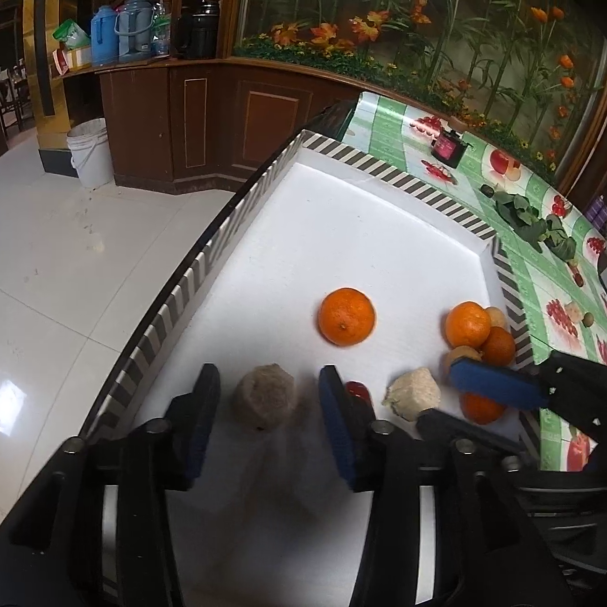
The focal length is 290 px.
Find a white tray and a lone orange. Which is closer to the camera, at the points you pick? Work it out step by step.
White tray: at (346, 234), depth ≈ 20.9 cm
Lone orange: at (346, 316), depth ≈ 13.8 cm
Depths: 13.8 < 20.9
Answer: lone orange
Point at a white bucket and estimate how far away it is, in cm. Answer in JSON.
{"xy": [90, 151], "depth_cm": 121.9}
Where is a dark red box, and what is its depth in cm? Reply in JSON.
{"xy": [449, 146], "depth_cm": 37.5}
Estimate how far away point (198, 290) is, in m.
0.14
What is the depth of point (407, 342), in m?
0.17
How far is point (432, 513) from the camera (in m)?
0.10
